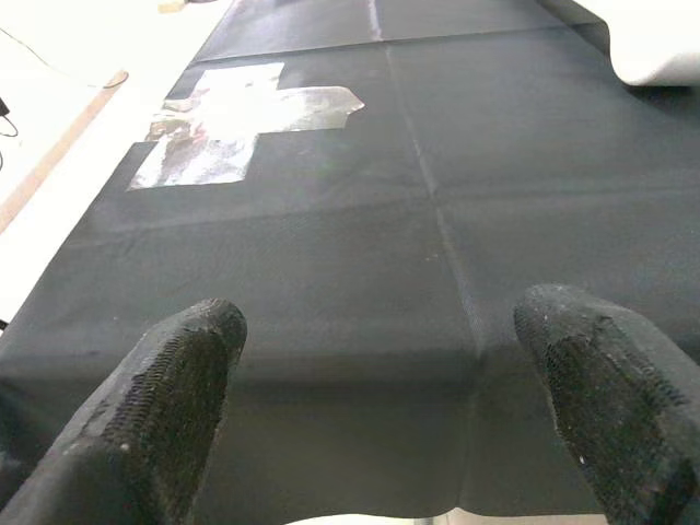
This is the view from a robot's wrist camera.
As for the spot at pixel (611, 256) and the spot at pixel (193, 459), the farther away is the spot at pixel (611, 256).
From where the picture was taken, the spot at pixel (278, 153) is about 29.3 centimeters away.
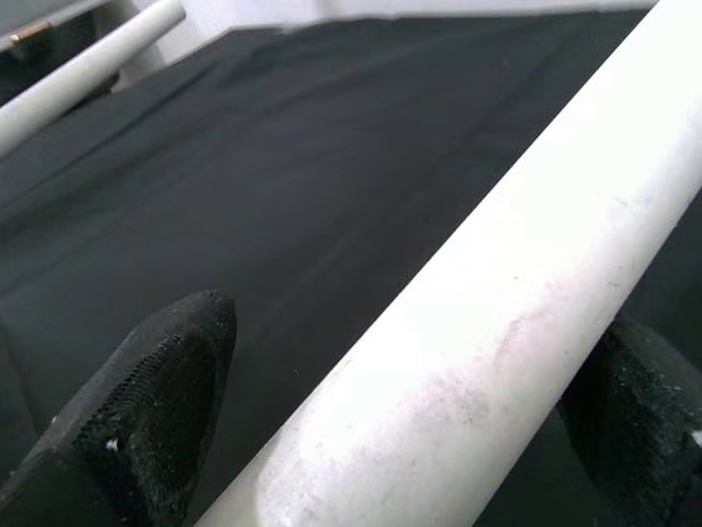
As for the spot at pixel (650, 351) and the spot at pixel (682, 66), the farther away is the spot at pixel (682, 66).
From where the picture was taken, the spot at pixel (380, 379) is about 6.9 centimeters away.
